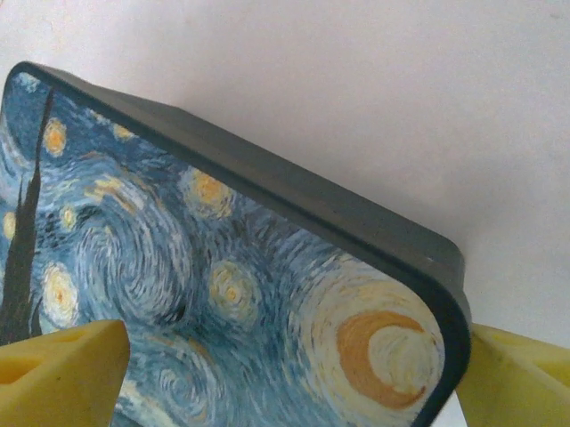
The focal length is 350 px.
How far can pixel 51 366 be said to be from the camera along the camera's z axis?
2.64 inches

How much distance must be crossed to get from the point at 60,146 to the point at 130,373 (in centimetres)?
7.6

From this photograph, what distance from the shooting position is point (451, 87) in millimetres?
125

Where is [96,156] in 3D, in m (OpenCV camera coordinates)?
(-0.056, -0.017, 0.104)

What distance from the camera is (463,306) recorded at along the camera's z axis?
0.07 m

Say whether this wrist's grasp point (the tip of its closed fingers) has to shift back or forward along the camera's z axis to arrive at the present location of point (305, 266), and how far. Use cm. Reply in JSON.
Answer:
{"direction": "back", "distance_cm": 2.0}

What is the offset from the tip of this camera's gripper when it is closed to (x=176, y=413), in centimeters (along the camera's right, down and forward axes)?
(-3.1, 2.1, 0.1)

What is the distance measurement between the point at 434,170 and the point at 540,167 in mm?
33

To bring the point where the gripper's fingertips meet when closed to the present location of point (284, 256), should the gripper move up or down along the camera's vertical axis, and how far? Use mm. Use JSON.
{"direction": "up", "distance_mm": 24}

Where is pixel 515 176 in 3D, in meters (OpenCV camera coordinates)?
(0.079, -0.013, 0.118)

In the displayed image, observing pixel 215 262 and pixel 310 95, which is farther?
pixel 310 95

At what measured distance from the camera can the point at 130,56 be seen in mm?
205

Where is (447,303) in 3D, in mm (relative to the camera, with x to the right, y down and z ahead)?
(31, 17, 65)

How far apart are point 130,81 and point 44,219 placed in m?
0.12

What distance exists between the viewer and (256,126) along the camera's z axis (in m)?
0.17

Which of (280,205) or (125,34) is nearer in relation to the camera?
(280,205)

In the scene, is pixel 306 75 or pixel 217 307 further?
pixel 306 75

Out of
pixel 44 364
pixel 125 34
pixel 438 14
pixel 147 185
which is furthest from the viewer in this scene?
pixel 125 34

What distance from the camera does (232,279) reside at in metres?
0.08

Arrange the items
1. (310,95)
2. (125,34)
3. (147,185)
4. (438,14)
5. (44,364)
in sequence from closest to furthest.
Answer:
(44,364)
(147,185)
(438,14)
(310,95)
(125,34)

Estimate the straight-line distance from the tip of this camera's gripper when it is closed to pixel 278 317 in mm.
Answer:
19

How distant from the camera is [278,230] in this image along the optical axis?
77 millimetres

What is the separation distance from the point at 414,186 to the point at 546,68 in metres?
0.06

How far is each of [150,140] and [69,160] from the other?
0.124 ft

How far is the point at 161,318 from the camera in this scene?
96mm

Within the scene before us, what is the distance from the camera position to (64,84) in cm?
11.1

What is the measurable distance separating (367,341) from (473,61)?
107 mm
